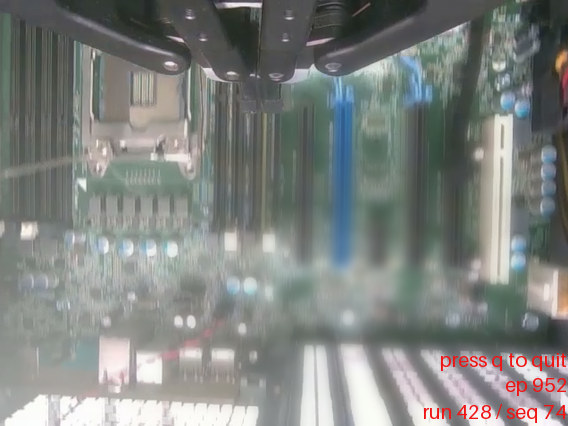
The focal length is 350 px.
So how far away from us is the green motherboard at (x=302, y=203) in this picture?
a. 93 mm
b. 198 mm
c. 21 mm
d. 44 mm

b. 198 mm

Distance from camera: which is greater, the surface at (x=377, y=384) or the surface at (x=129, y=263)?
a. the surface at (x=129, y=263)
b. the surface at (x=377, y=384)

a. the surface at (x=129, y=263)

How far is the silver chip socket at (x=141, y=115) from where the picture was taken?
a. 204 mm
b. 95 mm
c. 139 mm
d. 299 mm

a. 204 mm

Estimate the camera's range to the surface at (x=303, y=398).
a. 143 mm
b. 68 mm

a. 143 mm

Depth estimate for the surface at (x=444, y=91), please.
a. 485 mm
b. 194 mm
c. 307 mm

b. 194 mm

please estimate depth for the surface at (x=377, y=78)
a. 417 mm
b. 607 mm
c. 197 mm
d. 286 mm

c. 197 mm

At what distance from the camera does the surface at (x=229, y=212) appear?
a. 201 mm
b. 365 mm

a. 201 mm

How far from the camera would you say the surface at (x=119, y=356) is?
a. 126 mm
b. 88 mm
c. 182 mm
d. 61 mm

c. 182 mm

